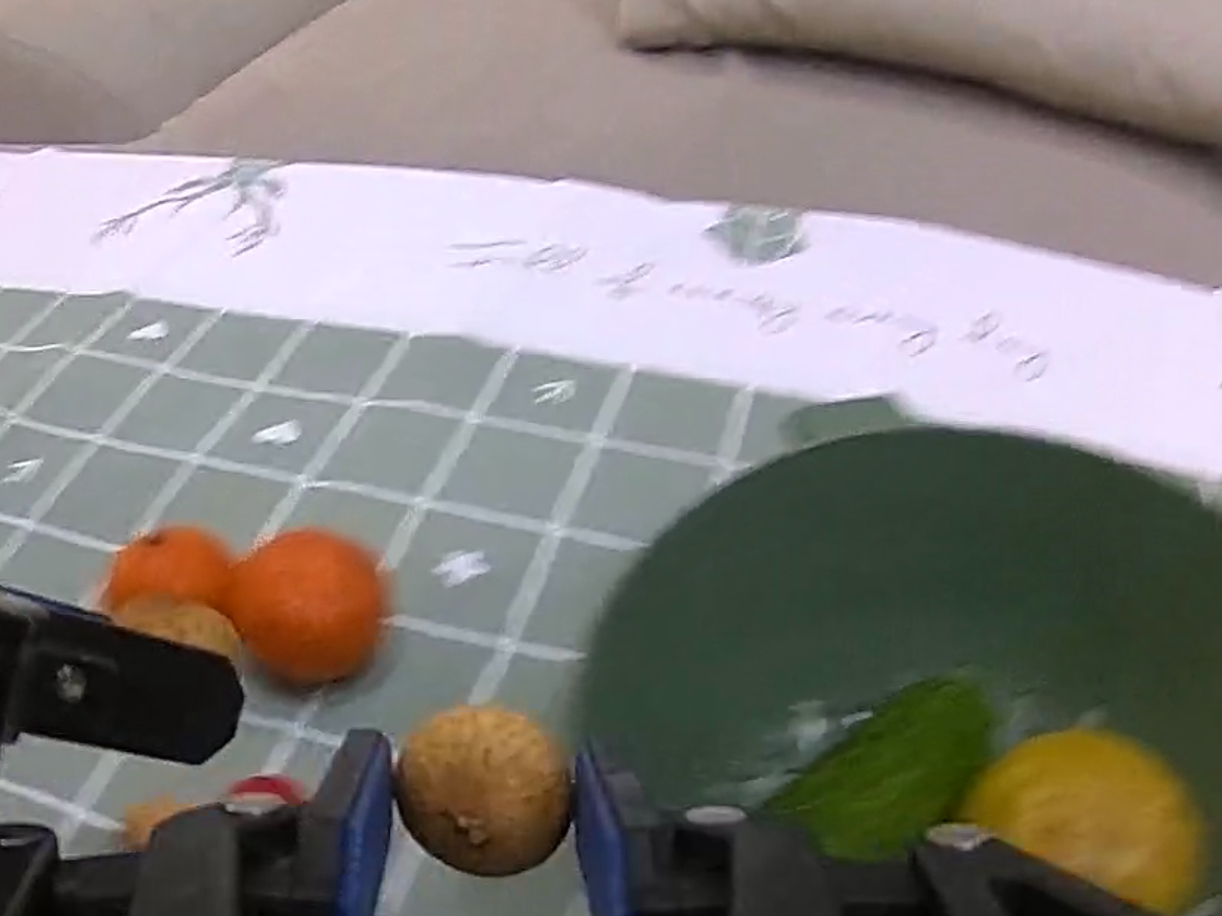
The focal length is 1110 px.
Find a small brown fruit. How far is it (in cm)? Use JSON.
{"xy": [483, 780], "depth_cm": 13.2}
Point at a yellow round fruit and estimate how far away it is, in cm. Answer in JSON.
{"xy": [1098, 807], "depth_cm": 20.3}
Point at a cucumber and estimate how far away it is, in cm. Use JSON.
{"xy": [902, 773], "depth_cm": 22.8}
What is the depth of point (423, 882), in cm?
27.3
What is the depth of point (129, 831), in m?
0.265
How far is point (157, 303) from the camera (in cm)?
49.8
